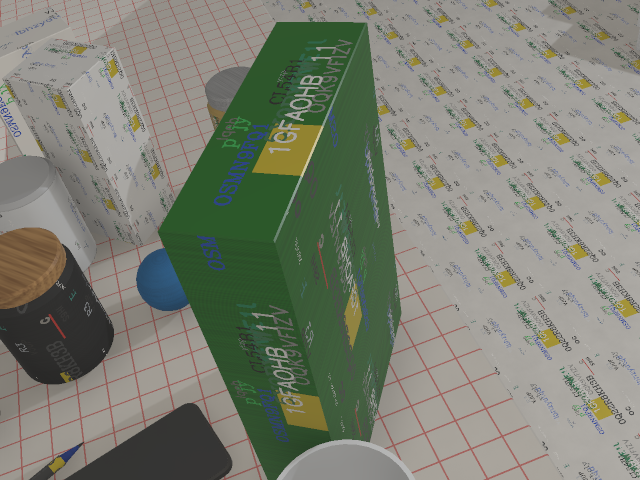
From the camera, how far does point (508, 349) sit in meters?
1.567

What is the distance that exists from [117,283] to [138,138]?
0.459 feet

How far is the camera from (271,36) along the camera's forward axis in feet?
1.426

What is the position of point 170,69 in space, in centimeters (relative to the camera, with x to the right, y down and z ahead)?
(-19.5, -22.3, 96.0)

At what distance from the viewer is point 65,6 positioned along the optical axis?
1136 millimetres

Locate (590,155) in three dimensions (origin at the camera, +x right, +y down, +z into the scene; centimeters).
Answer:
(71.5, -22.3, 194.2)

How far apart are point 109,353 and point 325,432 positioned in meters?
0.285

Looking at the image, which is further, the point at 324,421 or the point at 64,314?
the point at 64,314

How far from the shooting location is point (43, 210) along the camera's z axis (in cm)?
65.2

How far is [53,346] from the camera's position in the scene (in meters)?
0.590

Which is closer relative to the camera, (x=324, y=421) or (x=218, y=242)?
(x=218, y=242)

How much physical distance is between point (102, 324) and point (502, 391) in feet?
1.100

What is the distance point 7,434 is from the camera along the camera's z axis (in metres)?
0.603

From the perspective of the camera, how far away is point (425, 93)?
88.28 inches

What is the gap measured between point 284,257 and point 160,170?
1.429ft

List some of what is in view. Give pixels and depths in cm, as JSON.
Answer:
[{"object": "box", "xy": [294, 243], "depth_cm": 34.1}]

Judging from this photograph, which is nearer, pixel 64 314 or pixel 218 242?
pixel 218 242

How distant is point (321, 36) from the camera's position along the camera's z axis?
0.426 m
